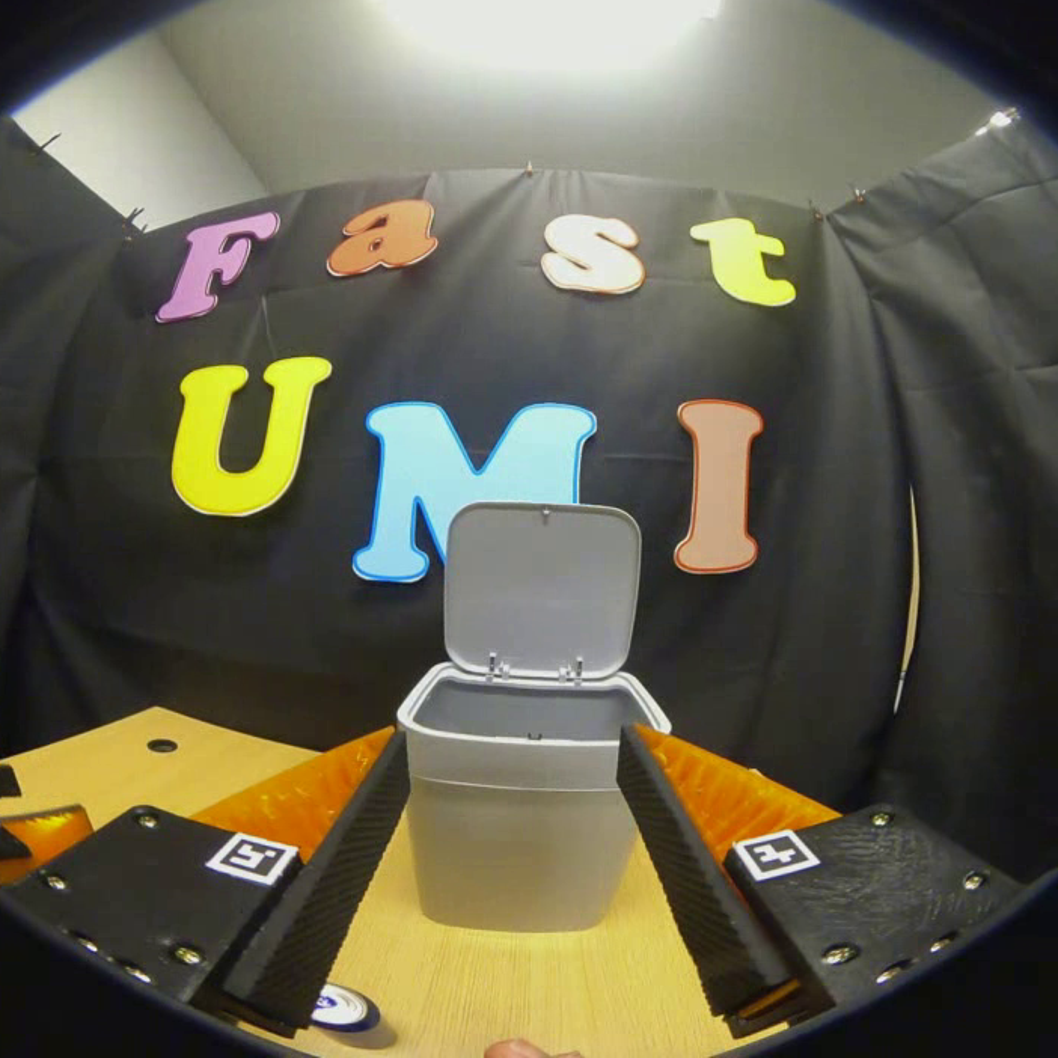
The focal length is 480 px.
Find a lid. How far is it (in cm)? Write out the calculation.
Location: (544, 558)
Edge pixels: (445, 586), (637, 595)
Size in the image = √((637 - 445)² + (595 - 586)²) = 192 px
Physical size ≈ 19.1 cm
Distance from the camera = focal length · physical size / size in the image = 480 · 19.1 / 192 = 47.8 cm
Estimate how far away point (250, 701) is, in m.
0.70
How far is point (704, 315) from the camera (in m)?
0.69
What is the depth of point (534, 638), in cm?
47.3
